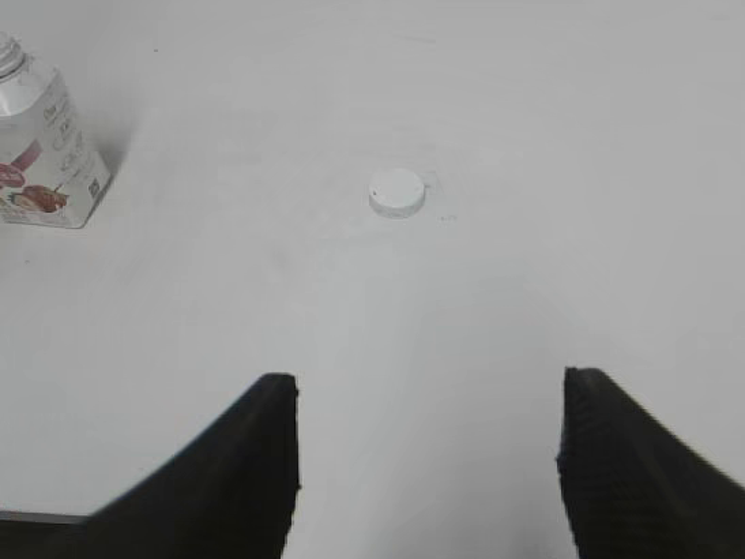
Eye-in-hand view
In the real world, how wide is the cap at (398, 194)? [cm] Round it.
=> The physical width of the cap at (398, 194) comes out to 4cm.
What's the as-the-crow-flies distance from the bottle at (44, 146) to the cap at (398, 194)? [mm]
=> The distance from the bottle at (44, 146) to the cap at (398, 194) is 214mm.
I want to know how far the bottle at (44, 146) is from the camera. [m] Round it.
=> The z-distance from the camera to the bottle at (44, 146) is 0.40m.
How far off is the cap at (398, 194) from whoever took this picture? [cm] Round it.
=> The distance between the lens and the cap at (398, 194) is 46cm.
